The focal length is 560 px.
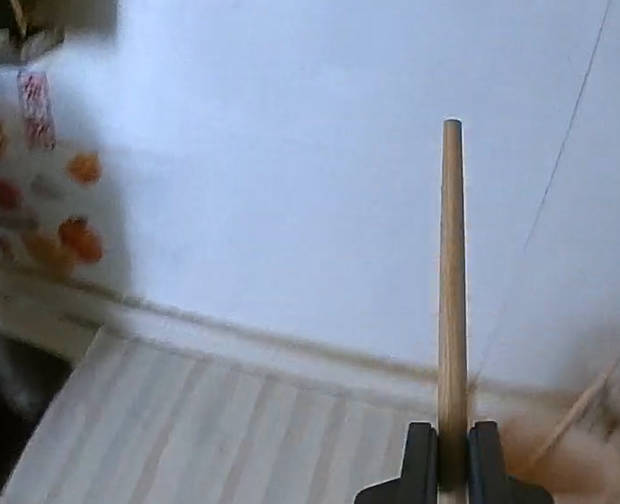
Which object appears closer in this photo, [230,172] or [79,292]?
[230,172]

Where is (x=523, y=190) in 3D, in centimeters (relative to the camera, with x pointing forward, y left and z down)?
(40.2, -16.3, -5.0)

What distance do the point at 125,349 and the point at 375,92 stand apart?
40.9 centimetres

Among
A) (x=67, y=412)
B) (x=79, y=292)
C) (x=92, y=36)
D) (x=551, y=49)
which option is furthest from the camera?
(x=79, y=292)

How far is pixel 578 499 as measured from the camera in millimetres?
265

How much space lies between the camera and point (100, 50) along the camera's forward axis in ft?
1.429

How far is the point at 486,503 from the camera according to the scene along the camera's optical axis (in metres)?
0.080

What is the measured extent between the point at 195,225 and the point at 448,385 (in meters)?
0.426

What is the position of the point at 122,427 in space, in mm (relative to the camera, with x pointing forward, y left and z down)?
(528, 201, 173)

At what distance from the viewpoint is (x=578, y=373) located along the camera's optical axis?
49.6 cm

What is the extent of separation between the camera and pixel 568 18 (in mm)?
315

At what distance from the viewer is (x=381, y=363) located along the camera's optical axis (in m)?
0.558

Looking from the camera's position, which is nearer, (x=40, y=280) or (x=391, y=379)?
(x=391, y=379)

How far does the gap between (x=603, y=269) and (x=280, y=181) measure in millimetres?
285

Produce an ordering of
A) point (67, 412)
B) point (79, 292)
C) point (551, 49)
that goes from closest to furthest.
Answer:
1. point (551, 49)
2. point (67, 412)
3. point (79, 292)

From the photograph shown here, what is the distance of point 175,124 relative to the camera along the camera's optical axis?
1.510ft

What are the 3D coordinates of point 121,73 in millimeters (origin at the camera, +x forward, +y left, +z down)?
(444, 170, -153)

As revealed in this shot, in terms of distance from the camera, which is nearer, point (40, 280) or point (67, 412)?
point (67, 412)

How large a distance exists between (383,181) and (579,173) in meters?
0.154

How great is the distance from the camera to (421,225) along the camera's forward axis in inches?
17.66

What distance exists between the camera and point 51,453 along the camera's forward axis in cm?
49.8

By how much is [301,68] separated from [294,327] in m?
0.270

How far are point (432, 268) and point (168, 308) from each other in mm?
301
